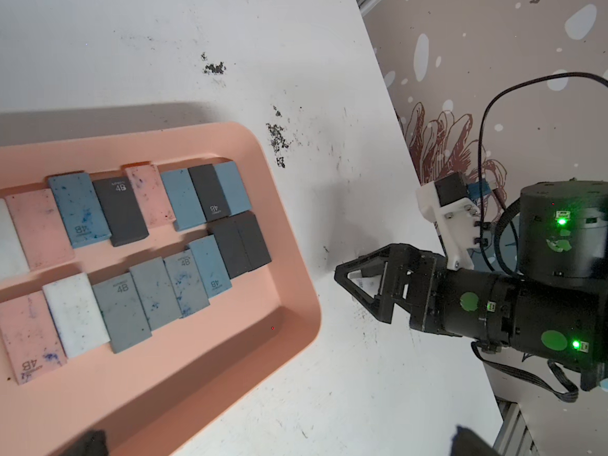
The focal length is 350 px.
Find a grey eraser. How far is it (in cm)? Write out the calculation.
Location: (123, 312)
Edge pixels: (110, 279), (134, 345)
Span in pixels = sqrt((134 - 110)**2 + (345 - 279)**2) = 70 px
Real span ~ 4.4 cm
Depth = focal length * real span / span in pixels = 350 * 4.4 / 70 = 22.0 cm
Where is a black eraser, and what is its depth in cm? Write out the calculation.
Location: (120, 206)
Edge pixels: (111, 177), (131, 242)
Span in pixels = sqrt((131 - 111)**2 + (242 - 177)**2) = 68 px
Real span ~ 4.6 cm
Depth = focal length * real span / span in pixels = 350 * 4.6 / 68 = 23.7 cm
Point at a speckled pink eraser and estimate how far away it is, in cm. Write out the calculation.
Location: (28, 338)
Edge pixels: (15, 298), (43, 374)
Span in pixels = sqrt((43 - 15)**2 + (374 - 298)**2) = 81 px
Real span ~ 4.4 cm
Depth = focal length * real span / span in pixels = 350 * 4.4 / 81 = 19.0 cm
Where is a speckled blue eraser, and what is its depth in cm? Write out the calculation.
Location: (79, 208)
Edge pixels: (66, 174), (93, 243)
Span in pixels = sqrt((93 - 66)**2 + (243 - 174)**2) = 74 px
Real span ~ 4.7 cm
Depth = focal length * real span / span in pixels = 350 * 4.7 / 74 = 22.2 cm
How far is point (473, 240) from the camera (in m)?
0.327
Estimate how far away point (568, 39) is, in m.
0.444
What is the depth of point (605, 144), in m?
0.443
